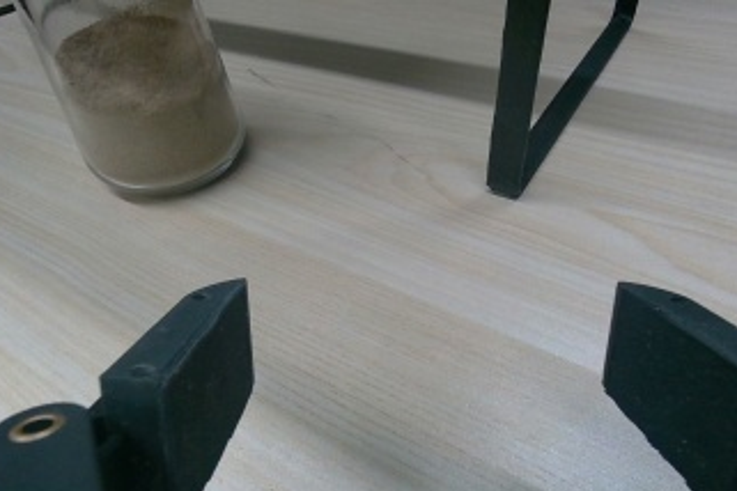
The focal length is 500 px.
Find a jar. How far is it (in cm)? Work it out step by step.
Location: (127, 51)
Opposite edges: (65, 112), (214, 45)
Apparent span = sqrt((214 - 65)**2 + (112 - 45)**2) = 163 px
Actual span ~ 3.1 cm
Depth = focal length * actual span / apparent span = 500 * 3.1 / 163 = 9.5 cm
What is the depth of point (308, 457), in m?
0.06
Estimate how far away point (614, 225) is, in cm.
9.3
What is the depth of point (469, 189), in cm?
10.2
